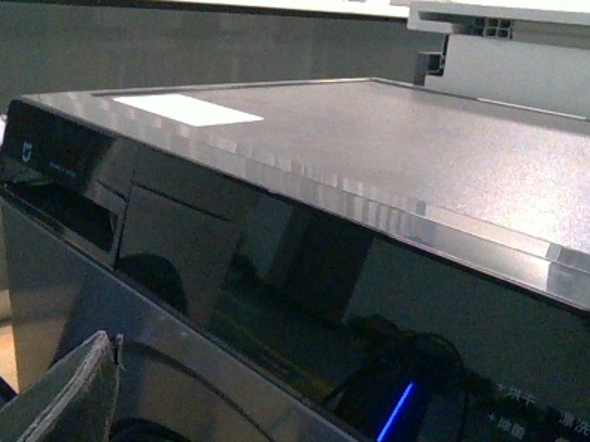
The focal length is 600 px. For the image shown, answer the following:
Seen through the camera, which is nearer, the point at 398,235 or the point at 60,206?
the point at 398,235

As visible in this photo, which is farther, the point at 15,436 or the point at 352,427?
the point at 352,427

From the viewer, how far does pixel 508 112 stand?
69.0 centimetres

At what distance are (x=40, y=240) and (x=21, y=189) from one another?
0.171 ft

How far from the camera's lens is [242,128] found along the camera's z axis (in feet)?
1.56

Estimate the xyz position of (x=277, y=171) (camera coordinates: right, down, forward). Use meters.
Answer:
(-0.010, -0.029, 0.351)

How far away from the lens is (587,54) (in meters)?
0.71

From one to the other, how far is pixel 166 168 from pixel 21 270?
9.28 inches

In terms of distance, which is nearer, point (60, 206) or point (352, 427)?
point (352, 427)

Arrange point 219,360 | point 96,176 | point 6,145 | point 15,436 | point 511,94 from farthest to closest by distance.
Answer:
point 511,94, point 6,145, point 96,176, point 219,360, point 15,436

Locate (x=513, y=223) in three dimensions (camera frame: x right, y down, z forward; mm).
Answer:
(109, 1, 296)

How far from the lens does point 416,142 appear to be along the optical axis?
487 millimetres

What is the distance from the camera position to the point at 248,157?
386 mm

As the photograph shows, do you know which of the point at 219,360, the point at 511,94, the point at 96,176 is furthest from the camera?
the point at 511,94

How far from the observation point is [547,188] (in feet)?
1.23

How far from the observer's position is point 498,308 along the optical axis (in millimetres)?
227

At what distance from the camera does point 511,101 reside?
78.4cm

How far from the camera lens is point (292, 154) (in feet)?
1.35

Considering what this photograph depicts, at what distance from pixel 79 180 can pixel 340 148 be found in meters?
0.20

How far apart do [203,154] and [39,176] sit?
18.2cm

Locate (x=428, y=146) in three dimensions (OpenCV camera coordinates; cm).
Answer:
(10.6, -5.9, 47.1)

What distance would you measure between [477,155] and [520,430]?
0.888ft

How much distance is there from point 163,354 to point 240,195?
134 mm
